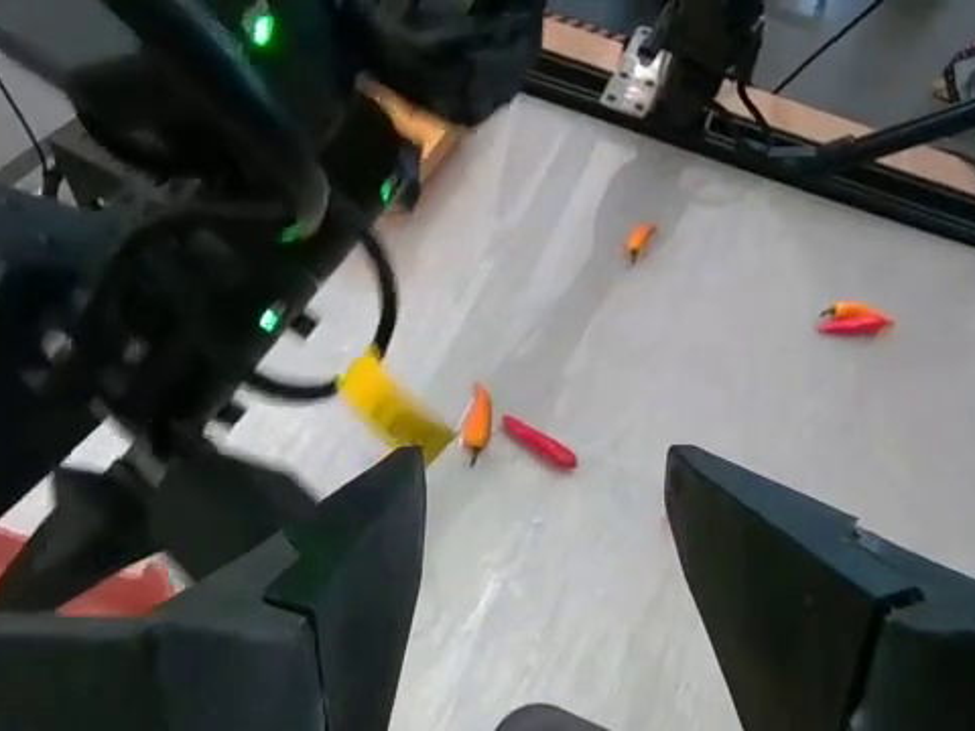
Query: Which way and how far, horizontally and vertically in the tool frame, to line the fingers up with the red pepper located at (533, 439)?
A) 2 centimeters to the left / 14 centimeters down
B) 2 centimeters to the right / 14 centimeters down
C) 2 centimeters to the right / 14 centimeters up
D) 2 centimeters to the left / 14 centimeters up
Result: B
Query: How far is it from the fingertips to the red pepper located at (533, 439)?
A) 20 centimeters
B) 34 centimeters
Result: B
